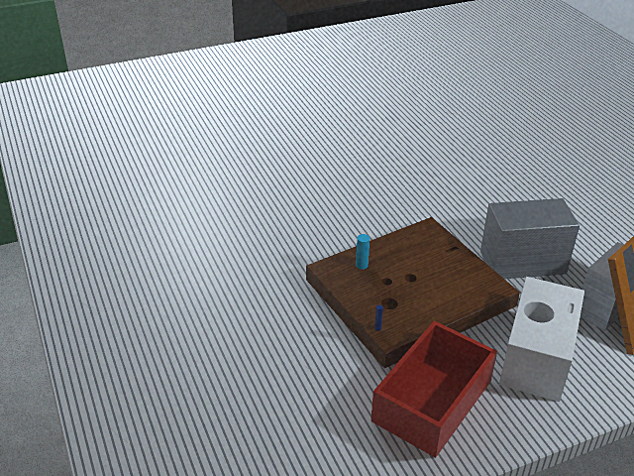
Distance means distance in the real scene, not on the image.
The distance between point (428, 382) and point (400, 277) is 17 cm.
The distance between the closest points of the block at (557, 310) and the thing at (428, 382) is 1 cm.
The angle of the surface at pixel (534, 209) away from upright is 90 degrees.
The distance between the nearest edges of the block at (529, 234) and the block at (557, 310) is 7 cm.
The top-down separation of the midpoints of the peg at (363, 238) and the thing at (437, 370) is 23 cm.
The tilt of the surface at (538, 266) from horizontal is 90 degrees.
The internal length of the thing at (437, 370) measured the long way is 13 cm.
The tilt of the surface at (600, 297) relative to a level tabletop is 90 degrees.
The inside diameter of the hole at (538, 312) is 4 cm.
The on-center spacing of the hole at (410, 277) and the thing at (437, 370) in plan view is 19 cm.
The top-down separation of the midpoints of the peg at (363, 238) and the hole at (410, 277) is 7 cm.
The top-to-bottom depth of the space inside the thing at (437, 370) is 5 cm.
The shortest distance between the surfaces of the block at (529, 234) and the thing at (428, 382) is 17 cm.
